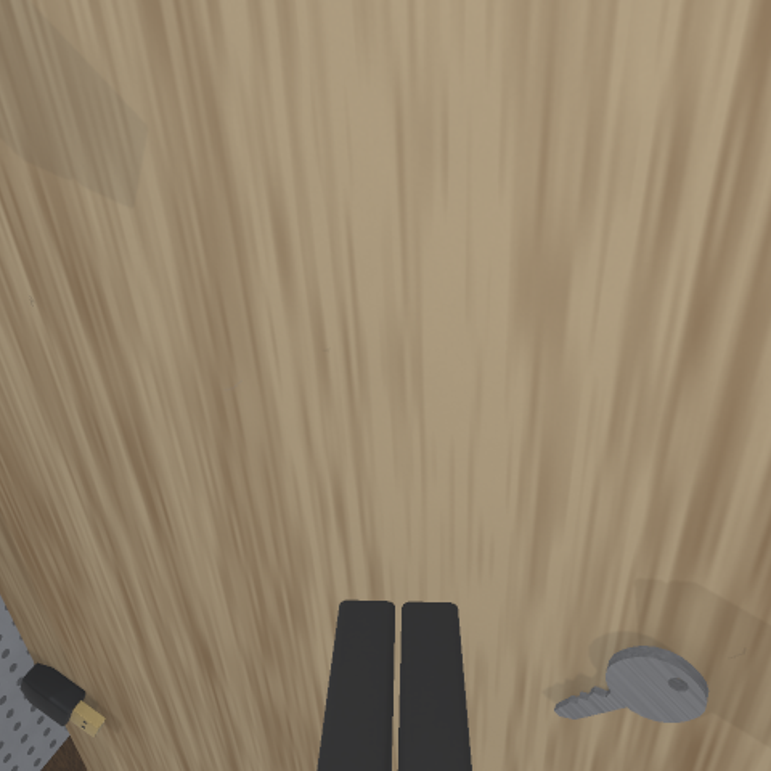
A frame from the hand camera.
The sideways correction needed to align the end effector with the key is 5 cm to the right.
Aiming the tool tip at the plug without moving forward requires 13 cm to the left and 14 cm down.
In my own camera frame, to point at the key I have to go down.
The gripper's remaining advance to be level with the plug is 14 cm.
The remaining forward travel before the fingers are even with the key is 4 cm.
